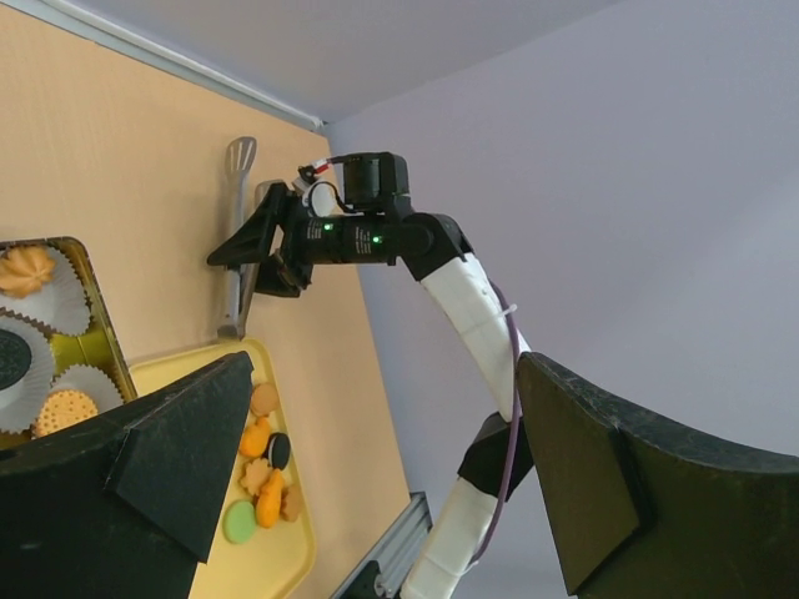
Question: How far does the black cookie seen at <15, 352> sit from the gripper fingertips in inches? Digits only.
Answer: 13.7

